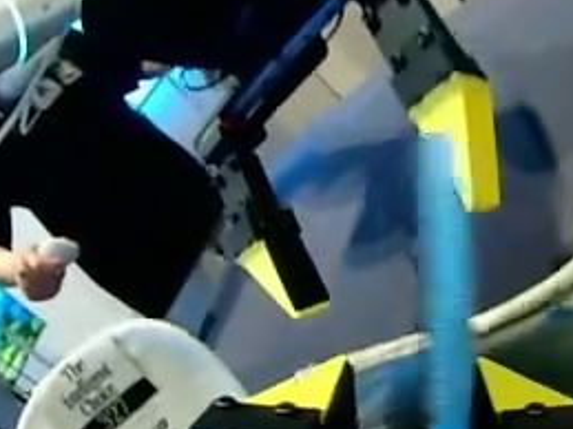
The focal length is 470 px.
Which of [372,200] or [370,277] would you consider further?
[372,200]

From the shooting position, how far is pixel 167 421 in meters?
0.135

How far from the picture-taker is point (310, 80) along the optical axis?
1973 mm

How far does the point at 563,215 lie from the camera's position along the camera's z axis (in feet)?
0.765

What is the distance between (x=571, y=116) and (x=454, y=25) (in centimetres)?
44.0

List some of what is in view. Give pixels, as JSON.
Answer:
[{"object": "insole", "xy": [443, 268]}]

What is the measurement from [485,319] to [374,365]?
0.035m

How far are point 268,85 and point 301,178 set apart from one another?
0.532 meters

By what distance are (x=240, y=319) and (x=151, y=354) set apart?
16.26 inches

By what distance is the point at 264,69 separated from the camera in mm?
204

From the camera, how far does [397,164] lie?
47.3cm

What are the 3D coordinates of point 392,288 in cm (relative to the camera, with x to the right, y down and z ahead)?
(7.6, 5.5, 33.3)

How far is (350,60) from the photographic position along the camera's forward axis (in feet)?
5.964

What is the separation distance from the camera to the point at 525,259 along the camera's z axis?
9.37 inches

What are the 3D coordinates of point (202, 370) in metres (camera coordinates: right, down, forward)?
(-0.027, 0.047, 0.136)

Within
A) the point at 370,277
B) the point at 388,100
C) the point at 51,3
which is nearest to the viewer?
the point at 370,277

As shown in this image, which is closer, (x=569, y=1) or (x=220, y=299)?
(x=569, y=1)

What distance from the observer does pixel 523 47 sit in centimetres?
41.2
